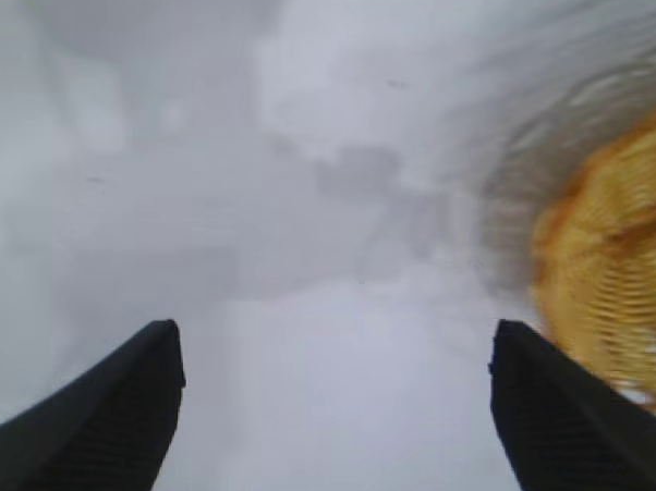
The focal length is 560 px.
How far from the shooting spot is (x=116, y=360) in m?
0.101

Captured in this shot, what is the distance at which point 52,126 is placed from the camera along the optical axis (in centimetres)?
20.8

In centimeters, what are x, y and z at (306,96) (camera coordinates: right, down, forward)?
(-0.8, -5.6, 21.1)

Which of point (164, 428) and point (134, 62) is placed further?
point (134, 62)

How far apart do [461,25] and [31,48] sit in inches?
6.04

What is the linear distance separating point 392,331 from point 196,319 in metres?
0.084

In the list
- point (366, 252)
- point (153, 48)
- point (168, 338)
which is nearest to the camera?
point (168, 338)

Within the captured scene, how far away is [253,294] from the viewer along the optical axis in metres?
0.236

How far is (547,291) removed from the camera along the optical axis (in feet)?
0.692

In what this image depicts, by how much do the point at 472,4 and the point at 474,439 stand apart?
0.191 metres

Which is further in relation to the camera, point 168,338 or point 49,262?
point 49,262

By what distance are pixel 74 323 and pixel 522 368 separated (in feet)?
0.625

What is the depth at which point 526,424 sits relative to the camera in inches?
4.15

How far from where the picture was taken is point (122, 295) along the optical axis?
232 millimetres

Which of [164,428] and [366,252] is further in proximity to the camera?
[366,252]

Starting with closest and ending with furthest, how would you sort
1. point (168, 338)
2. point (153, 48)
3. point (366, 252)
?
point (168, 338), point (153, 48), point (366, 252)

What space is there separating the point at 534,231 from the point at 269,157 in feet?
0.375

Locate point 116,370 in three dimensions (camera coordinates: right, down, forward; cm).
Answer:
(-3.6, 2.1, 9.8)

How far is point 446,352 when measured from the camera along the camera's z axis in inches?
9.89

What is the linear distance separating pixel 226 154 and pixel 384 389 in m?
0.125

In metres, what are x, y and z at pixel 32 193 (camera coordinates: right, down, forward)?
(-0.111, -0.020, 0.215)

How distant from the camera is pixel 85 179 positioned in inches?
8.46

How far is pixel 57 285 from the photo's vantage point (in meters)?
0.229
